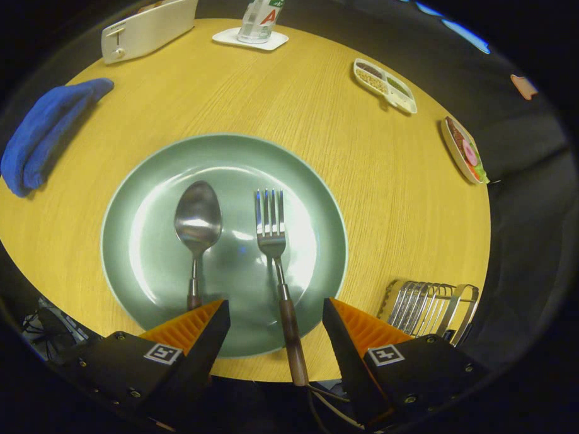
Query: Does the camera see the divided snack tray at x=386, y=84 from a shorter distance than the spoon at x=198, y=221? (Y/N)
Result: N
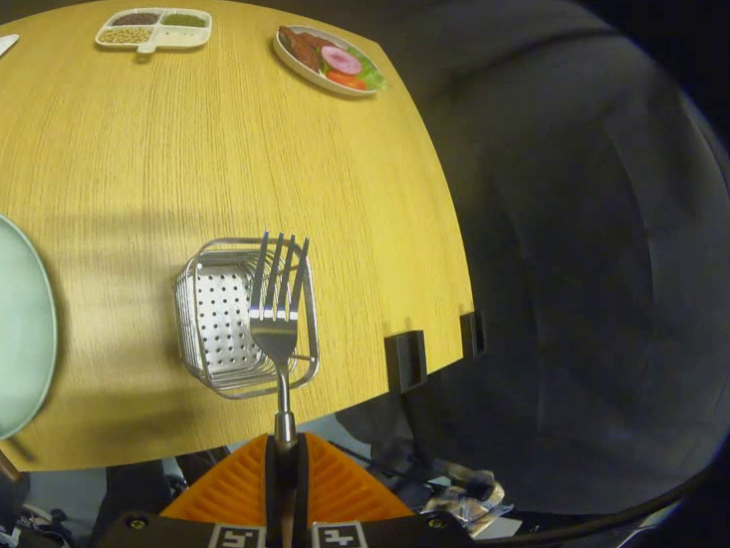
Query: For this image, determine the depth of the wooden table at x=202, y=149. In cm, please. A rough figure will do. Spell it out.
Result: Twenty-eight centimetres
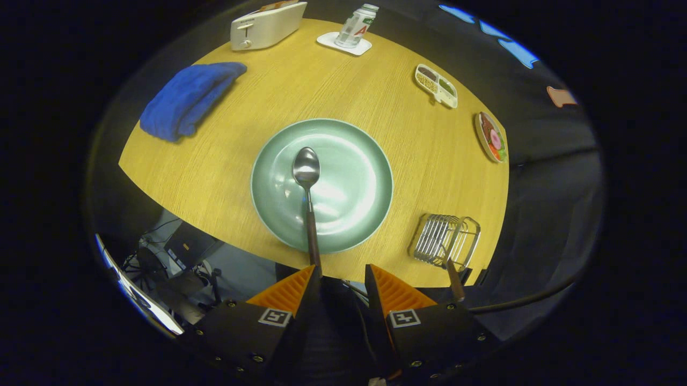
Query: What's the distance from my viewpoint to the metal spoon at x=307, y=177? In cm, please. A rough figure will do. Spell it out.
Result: Twenty-three centimetres
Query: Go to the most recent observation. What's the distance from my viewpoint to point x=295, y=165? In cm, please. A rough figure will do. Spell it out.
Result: Twenty-two centimetres
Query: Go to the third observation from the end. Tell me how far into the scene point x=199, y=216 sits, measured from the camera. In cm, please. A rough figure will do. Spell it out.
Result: Fifteen centimetres
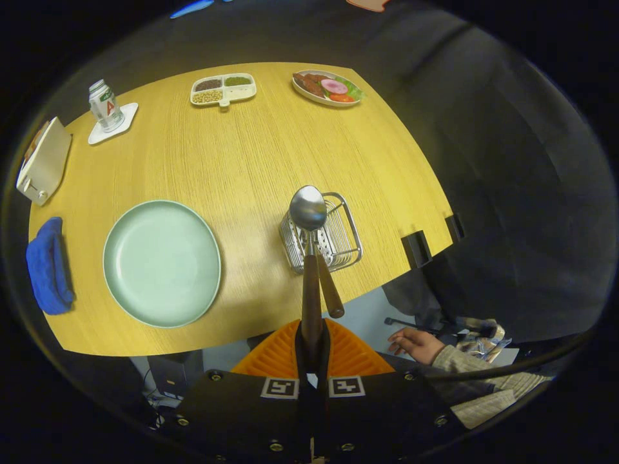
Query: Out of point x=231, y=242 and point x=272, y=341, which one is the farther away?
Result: Point x=231, y=242
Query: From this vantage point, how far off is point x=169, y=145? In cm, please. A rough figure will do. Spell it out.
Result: Thirty-two centimetres
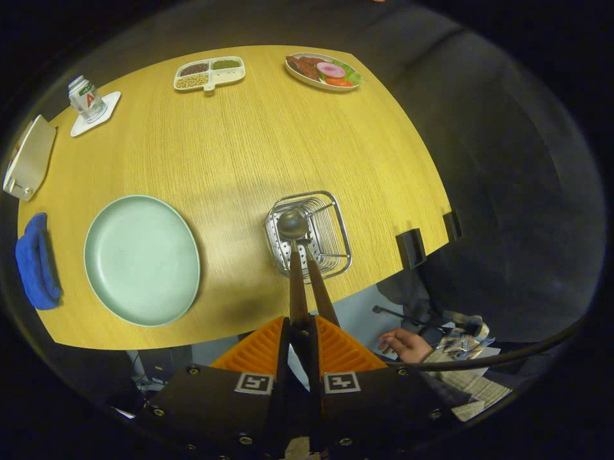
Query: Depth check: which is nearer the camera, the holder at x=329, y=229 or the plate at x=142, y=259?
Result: The plate
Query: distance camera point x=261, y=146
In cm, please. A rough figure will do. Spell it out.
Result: Thirty-three centimetres
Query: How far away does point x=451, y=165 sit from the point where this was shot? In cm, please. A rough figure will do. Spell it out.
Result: Forty-six centimetres
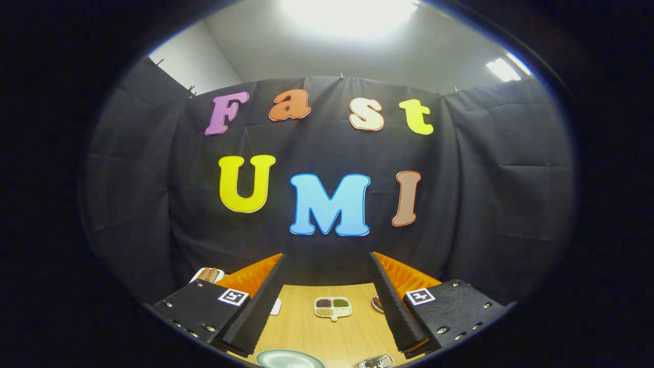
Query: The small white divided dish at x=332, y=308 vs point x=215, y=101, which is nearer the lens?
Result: The small white divided dish at x=332, y=308
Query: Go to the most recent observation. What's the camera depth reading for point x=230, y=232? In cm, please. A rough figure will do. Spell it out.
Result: Sixty-five centimetres
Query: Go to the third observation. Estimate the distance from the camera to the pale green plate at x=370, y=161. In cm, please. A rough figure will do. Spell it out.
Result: Twenty-six centimetres
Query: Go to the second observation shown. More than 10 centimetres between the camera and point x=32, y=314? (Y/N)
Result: Y
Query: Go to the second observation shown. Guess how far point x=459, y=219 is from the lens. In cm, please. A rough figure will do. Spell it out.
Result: Sixty-one centimetres
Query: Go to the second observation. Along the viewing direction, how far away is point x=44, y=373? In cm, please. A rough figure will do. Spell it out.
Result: Thirteen centimetres
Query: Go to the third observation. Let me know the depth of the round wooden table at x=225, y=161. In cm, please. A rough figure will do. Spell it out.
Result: Twenty centimetres
